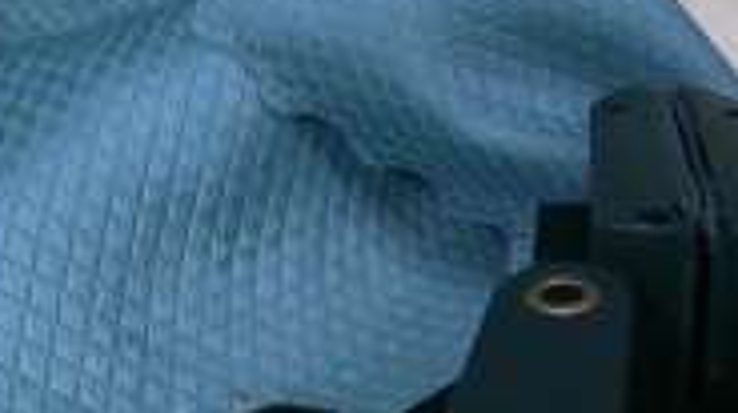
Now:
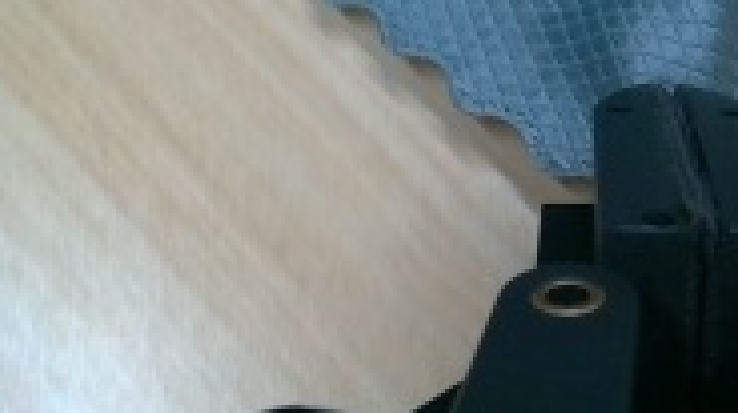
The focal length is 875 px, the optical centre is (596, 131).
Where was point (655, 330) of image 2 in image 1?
on the gripper
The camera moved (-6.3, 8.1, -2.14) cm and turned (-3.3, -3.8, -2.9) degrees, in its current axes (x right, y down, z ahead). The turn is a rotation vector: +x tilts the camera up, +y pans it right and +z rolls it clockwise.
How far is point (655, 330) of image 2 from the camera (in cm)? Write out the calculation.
In image 1: it moves with the camera, so can't triangulate
Estimated depth ~ 7.9 cm
